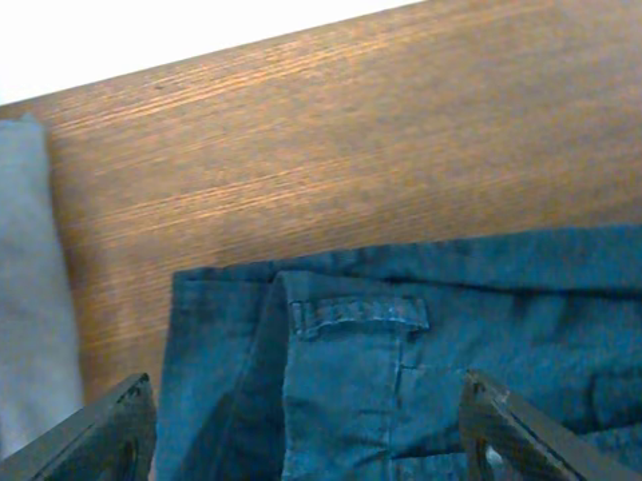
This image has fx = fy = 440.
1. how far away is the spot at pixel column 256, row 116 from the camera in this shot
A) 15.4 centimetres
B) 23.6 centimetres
B) 23.6 centimetres
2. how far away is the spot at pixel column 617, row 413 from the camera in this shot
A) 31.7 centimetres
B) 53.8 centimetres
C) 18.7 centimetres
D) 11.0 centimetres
C) 18.7 centimetres
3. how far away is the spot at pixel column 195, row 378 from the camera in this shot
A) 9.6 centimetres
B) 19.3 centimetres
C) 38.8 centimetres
B) 19.3 centimetres
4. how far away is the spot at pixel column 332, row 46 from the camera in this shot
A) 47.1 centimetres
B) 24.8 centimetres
B) 24.8 centimetres
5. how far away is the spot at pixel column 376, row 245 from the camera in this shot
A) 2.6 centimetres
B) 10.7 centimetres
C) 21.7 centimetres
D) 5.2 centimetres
C) 21.7 centimetres
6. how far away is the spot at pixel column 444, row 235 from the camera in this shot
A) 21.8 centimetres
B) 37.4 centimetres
A) 21.8 centimetres
